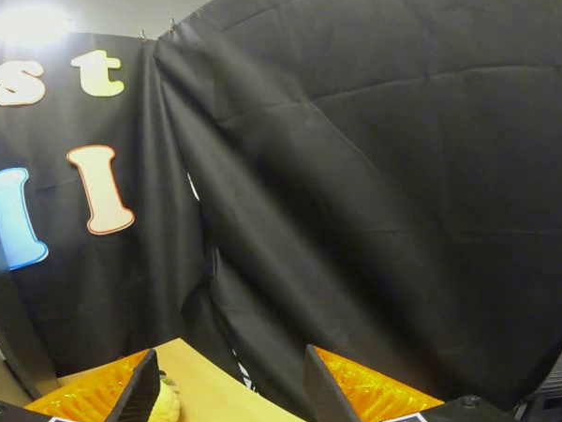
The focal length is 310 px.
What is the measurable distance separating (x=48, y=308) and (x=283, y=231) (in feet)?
2.267

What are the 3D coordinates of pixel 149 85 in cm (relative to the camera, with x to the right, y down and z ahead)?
(-49.2, -57.3, 100.1)

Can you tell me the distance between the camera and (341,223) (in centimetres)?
70.6

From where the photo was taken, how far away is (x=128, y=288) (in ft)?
2.618

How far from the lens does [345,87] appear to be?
2.113 ft

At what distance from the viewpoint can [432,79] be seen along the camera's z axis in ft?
1.726

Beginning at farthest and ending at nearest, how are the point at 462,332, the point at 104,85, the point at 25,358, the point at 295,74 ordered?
the point at 104,85 > the point at 295,74 > the point at 462,332 > the point at 25,358

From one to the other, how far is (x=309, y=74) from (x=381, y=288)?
2.025 feet

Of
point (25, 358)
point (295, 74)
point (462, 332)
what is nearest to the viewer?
point (25, 358)

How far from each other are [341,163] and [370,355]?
0.542m

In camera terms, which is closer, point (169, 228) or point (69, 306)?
point (69, 306)

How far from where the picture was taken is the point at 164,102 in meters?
1.012

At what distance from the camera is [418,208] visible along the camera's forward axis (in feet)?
1.989

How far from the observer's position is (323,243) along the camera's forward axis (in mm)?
750

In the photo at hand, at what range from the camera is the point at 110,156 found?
0.828 metres

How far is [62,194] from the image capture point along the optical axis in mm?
666

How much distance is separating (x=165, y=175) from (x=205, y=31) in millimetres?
622

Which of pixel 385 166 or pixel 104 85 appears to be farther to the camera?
pixel 104 85

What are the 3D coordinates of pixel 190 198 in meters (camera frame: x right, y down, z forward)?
(-0.309, -0.052, 0.993)

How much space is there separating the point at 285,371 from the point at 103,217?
781mm

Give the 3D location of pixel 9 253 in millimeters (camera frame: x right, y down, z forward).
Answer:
(-655, 109, 499)

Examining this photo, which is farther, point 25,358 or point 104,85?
point 104,85

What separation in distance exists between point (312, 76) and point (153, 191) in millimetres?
646
